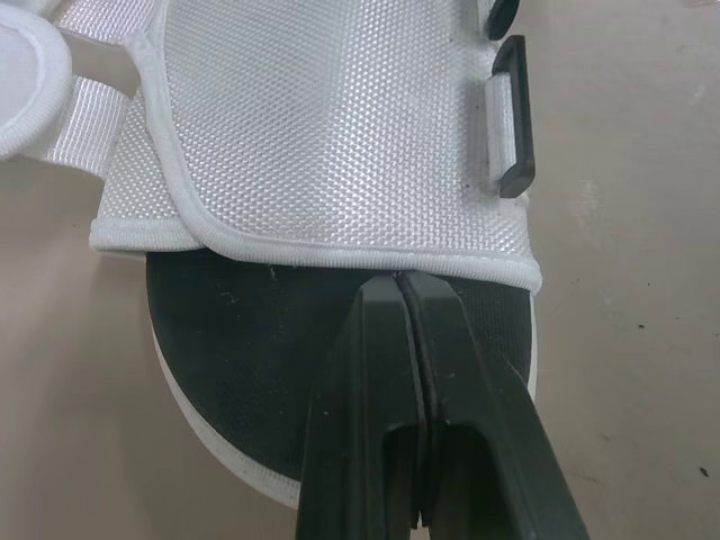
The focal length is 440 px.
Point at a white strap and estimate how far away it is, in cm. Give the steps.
Location: (81, 141)
Edge pixels: (64, 164), (91, 81)
Apparent size = √((91 − 64)² + (164 − 81)²) = 87 px
True size ≈ 2.1 cm
Depth = focal length × true size ÷ apparent size = 440 × 2.1 ÷ 87 = 10.6 cm
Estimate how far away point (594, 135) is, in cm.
15.7
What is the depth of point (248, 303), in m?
0.10
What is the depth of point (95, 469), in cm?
11.0
